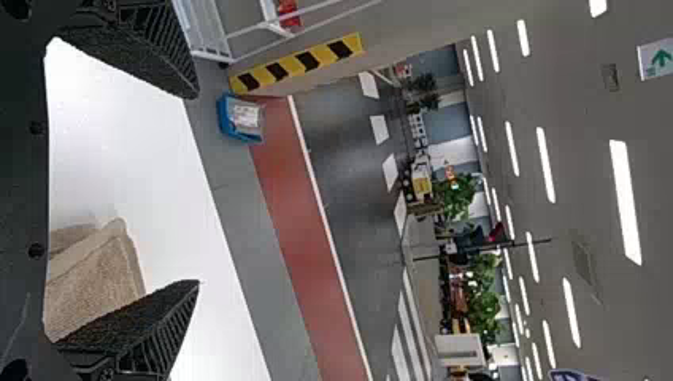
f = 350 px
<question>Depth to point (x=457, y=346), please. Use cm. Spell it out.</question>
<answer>Six hundred eighty-eight centimetres</answer>
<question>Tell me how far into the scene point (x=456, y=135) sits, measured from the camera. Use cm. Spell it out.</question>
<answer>One thousand three hundred twenty-two centimetres</answer>
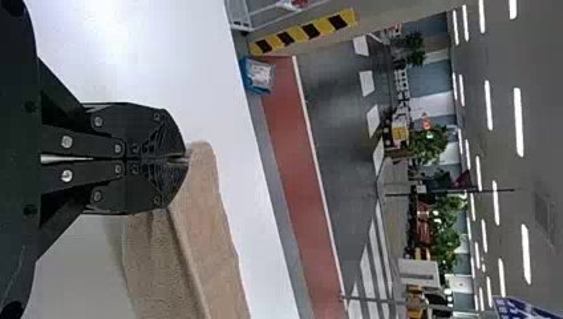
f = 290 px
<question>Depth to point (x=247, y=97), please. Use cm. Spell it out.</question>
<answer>Two hundred nine centimetres</answer>
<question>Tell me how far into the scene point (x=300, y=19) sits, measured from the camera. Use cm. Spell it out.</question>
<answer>One hundred ninety-four centimetres</answer>
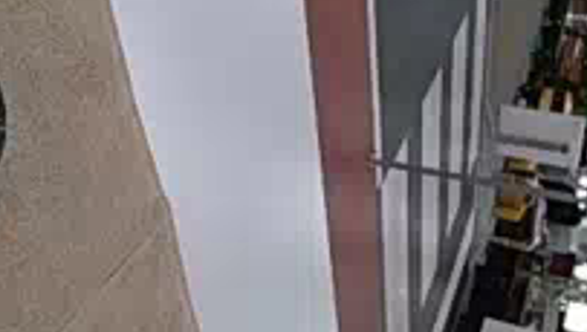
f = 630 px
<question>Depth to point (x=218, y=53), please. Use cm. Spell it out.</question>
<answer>Thirty-eight centimetres</answer>
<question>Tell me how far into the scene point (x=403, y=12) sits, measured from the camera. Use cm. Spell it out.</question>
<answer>Three hundred eighty-one centimetres</answer>
